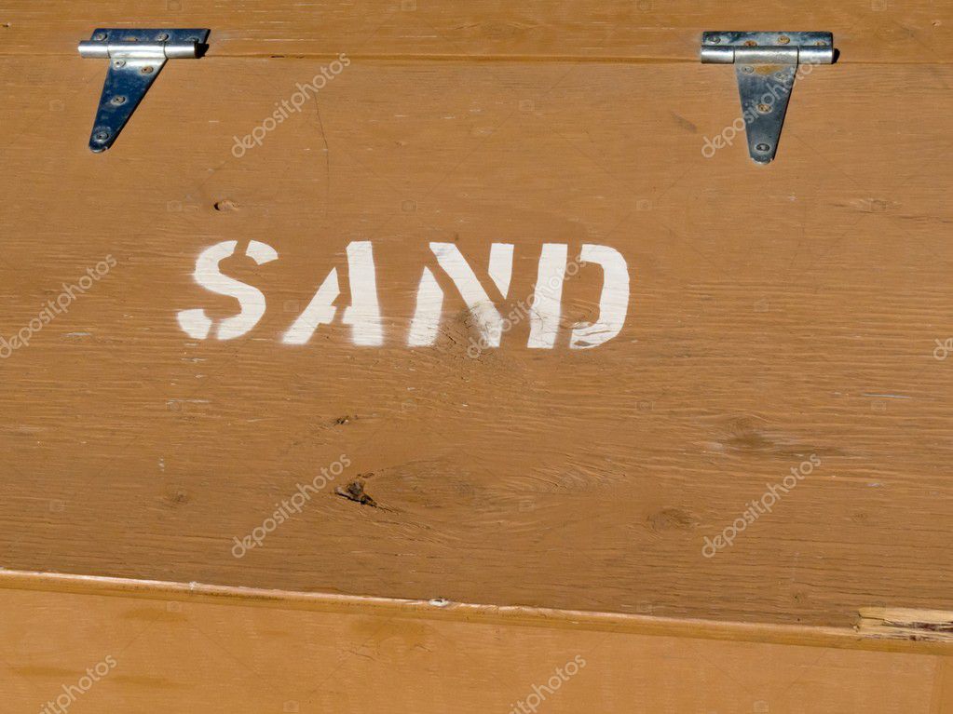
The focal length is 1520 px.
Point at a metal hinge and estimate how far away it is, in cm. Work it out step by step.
Position in the image: (767, 76)
Endpoints: (754, 159), (773, 33)
Apparent span = √((773 − 754)² + (159 − 33)²) = 127 px
Physical span ≈ 10.5 cm
Distance from the camera = focal length × physical span ÷ apparent span = 1520 × 10.5 ÷ 127 = 125.7 cm
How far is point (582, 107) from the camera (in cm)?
123.9
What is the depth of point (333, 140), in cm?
124.3
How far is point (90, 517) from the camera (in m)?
1.091
